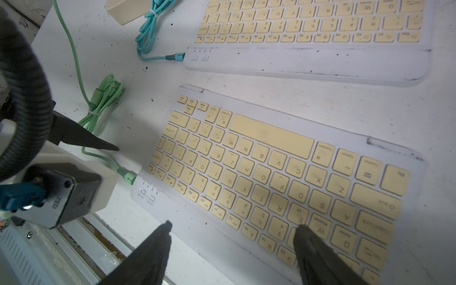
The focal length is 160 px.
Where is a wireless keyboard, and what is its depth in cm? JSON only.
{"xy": [249, 170], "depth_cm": 16.3}
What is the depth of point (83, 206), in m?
0.119
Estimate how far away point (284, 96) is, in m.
0.169
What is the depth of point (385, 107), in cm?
13.7
